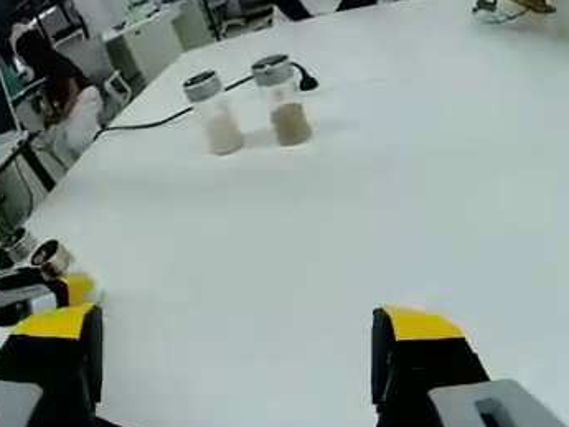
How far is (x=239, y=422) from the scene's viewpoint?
0.767ft

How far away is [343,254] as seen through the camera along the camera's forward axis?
13.24 inches

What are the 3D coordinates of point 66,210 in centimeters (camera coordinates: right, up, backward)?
(-41.4, -0.7, -57.4)

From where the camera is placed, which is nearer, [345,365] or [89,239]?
[345,365]

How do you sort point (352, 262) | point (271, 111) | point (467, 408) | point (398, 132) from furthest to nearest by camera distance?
point (271, 111) → point (398, 132) → point (352, 262) → point (467, 408)

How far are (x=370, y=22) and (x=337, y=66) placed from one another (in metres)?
0.36

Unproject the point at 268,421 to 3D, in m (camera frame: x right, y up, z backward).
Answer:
(-0.007, -0.160, -0.230)

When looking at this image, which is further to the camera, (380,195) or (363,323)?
(380,195)

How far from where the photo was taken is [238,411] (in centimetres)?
24.1

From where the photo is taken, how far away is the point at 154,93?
100.3 cm

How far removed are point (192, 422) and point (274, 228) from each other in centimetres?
22.7

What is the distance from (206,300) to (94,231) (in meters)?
0.28

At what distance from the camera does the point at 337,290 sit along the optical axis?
307 mm

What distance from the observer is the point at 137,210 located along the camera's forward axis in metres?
0.50

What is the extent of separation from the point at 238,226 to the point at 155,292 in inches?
4.92

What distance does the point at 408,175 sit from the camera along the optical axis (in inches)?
15.36

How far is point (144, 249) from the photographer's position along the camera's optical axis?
0.43 m

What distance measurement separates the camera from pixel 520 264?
0.838ft

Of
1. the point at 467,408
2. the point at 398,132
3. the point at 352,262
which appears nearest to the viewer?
the point at 467,408

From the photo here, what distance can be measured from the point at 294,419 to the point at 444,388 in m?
0.20

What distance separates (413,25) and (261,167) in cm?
65.3

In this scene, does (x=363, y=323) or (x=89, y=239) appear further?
(x=89, y=239)

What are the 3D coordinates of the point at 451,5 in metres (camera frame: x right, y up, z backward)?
(0.551, 0.612, -0.854)
